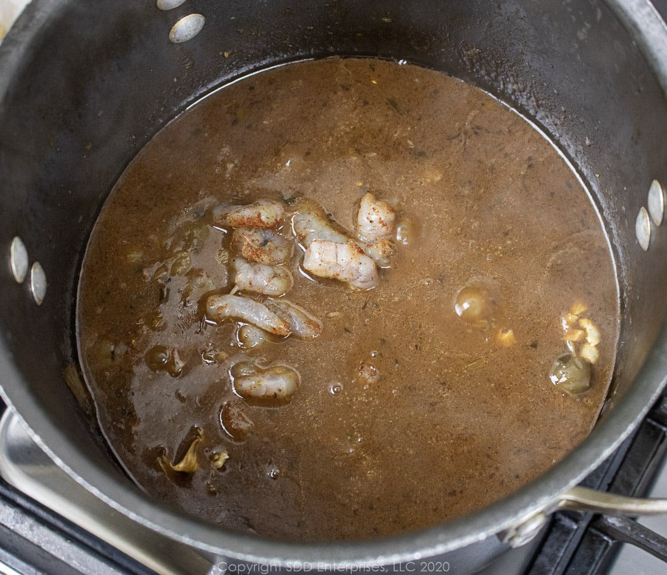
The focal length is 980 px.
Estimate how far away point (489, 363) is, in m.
0.463
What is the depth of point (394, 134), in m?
0.514
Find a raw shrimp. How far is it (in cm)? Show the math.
Pixel: (244, 313)
Opposite edges: (206, 301), (289, 326)
Span in pixels = √((289 − 206)² + (326 − 301)²) = 87 px
Physical span ≈ 4.1 cm
Distance = focal length × physical span / span in pixels = 980 × 4.1 / 87 = 46.2 cm
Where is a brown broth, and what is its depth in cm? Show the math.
Pixel: (398, 327)
Opposite edges: (82, 355), (610, 259)
Span in pixels = √((610 − 82)² + (355 − 259)²) = 537 px
Physical span ≈ 26.0 cm
Distance = focal length × physical span / span in pixels = 980 × 26.0 / 537 = 47.4 cm
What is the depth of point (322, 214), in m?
0.486
